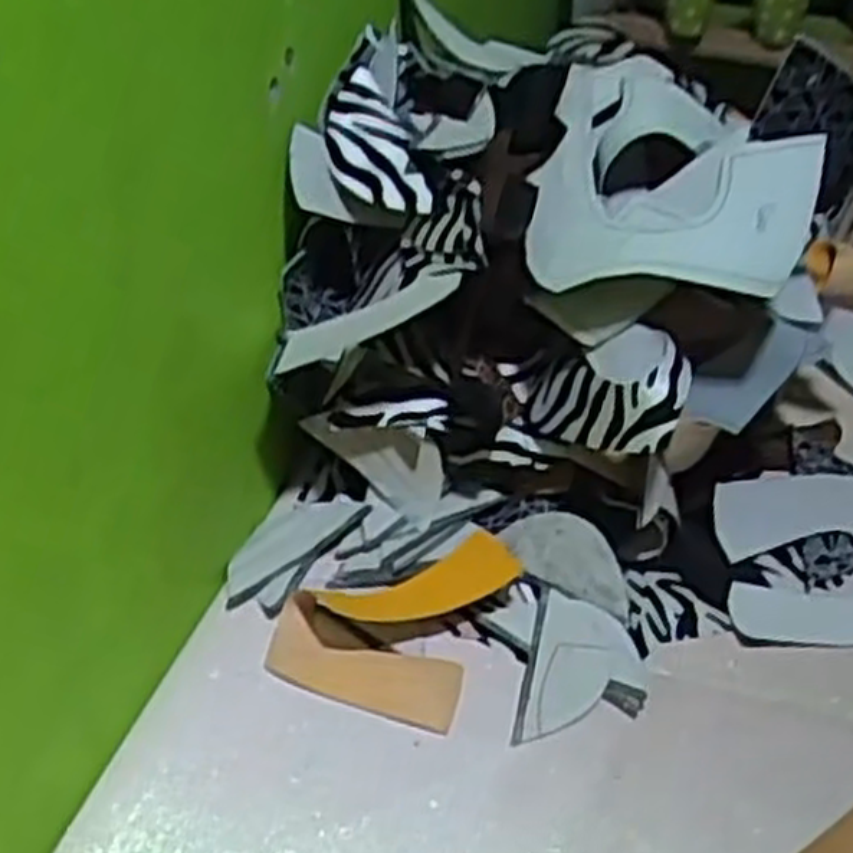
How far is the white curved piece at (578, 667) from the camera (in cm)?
69.9
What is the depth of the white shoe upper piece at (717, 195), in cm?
69.9
